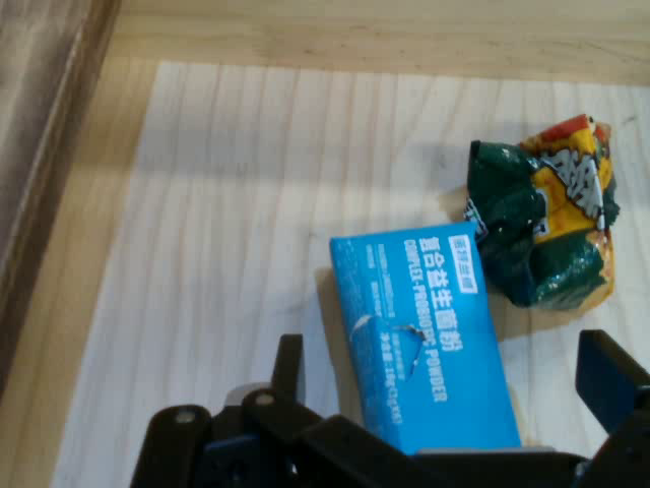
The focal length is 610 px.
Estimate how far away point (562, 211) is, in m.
0.23
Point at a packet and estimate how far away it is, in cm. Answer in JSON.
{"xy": [548, 225], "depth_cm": 22.3}
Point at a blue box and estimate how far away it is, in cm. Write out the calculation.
Position in the image: (427, 325)
Edge pixels: (350, 358), (494, 329)
Size in pixels = √((494 - 350)² + (358 - 329)²) = 147 px
Real size ≈ 5.0 cm
Depth = focal length × real size / size in pixels = 610 × 5.0 / 147 = 20.7 cm
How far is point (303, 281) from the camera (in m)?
0.26
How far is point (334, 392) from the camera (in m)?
0.24
